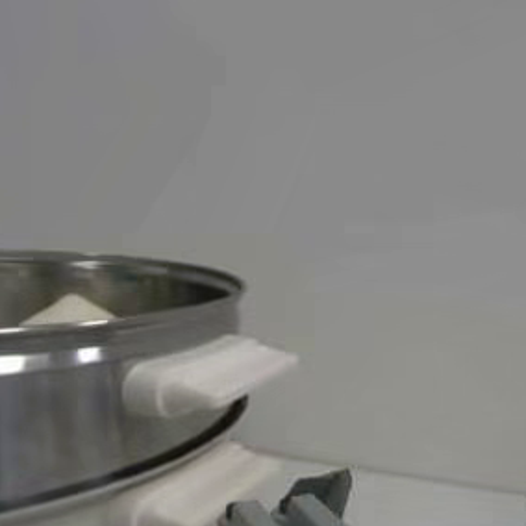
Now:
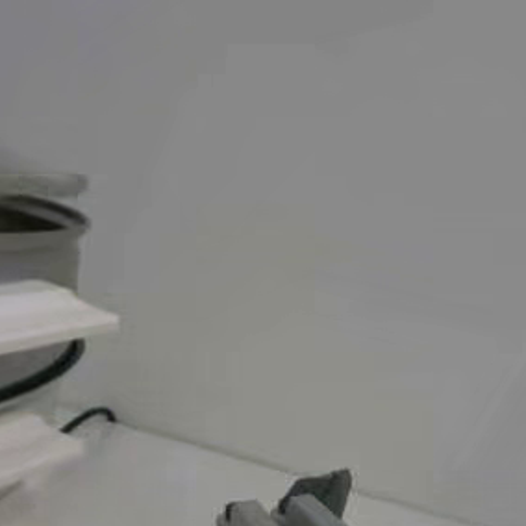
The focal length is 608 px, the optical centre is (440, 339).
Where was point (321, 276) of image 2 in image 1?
[406, 296]
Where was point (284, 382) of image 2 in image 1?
[383, 394]
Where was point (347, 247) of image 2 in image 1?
[427, 267]
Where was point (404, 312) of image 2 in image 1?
[485, 318]
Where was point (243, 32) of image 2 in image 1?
[313, 90]
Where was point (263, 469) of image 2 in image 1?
[373, 474]
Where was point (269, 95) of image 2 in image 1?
[342, 142]
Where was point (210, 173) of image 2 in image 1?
[296, 217]
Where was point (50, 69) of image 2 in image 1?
[145, 145]
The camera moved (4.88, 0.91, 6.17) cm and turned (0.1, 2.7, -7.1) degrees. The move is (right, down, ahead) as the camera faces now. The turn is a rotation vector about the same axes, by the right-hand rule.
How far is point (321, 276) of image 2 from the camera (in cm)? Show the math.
Match in image 1: (406, 296)
Lens distortion: small
Without the rotation = (406, 296) rotated by (-0.1, -2.7, 7.1) degrees = (383, 291)
Parallax in x = 383 - 321 = 62 px
Pixels from centre = 383 - 440 = -57 px
Depth = (focal length · move right - pixels from centre · move ahead) / parallax = (608 · 4.88 - (-57) · 6.17) / 62 = (2967.04 - (-351.69)) / 62 = 3318.73 / 62 = 53.5 cm
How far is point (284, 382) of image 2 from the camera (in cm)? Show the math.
Match in image 1: (383, 394)
Lens distortion: small
Without the rotation = (383, 394) rotated by (-0.1, -2.7, 7.1) degrees = (348, 386)
Parallax in x = 348 - 284 = 64 px
Pixels from centre = 348 - 440 = -92 px
Depth = (focal length · move right - pixels from centre · move ahead) / parallax = (608 · 4.88 - (-92) · 6.17) / 64 = (2967.04 - (-567.64)) / 64 = 3534.68 / 64 = 55.2 cm
